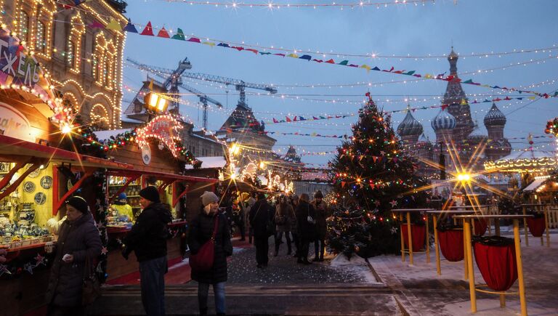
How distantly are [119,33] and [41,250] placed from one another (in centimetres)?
2091

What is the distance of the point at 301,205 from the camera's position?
10055 mm

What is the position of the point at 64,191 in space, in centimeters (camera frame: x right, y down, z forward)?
(-424, 66, 743)

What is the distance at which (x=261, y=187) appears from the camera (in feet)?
80.7

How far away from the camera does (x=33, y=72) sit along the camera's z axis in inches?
258

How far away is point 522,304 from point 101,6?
2486cm

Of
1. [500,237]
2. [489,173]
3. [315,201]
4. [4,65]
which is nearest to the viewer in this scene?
[500,237]

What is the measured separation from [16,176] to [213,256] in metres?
5.34

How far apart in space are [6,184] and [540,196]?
2159cm

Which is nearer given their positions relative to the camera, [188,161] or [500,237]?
[500,237]

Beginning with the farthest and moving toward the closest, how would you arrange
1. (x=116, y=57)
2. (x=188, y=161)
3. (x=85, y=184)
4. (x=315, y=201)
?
(x=116, y=57) → (x=188, y=161) → (x=315, y=201) → (x=85, y=184)

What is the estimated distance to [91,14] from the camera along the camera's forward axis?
70.3 ft

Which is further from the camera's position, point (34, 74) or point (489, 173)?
point (489, 173)

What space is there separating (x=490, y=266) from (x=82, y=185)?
745cm

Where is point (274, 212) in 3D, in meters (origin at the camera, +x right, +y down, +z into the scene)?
(-0.18, 2.05, 14.17)

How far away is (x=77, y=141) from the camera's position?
7602mm

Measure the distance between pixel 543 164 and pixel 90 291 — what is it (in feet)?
84.2

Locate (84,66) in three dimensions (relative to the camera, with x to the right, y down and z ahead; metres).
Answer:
(-10.95, -5.16, 21.20)

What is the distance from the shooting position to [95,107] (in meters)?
21.9

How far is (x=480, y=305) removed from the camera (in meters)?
5.13

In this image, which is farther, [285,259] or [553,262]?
[285,259]

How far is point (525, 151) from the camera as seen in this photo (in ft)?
75.9

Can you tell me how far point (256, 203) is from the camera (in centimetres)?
1060
